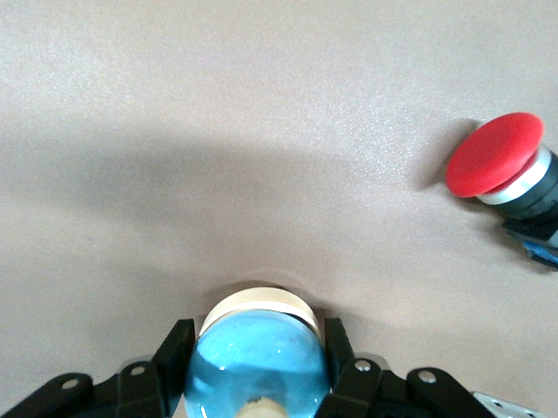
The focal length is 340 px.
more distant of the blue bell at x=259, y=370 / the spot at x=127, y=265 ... the spot at x=127, y=265
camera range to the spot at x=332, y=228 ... 15.5 cm
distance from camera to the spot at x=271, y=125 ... 14.8 cm
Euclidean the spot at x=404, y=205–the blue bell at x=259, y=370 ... 9.4 cm
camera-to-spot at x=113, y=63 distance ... 14.4 cm
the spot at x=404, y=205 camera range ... 15.3 cm
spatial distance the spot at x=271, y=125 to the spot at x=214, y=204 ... 4.3 cm
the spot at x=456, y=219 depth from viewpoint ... 15.4 cm
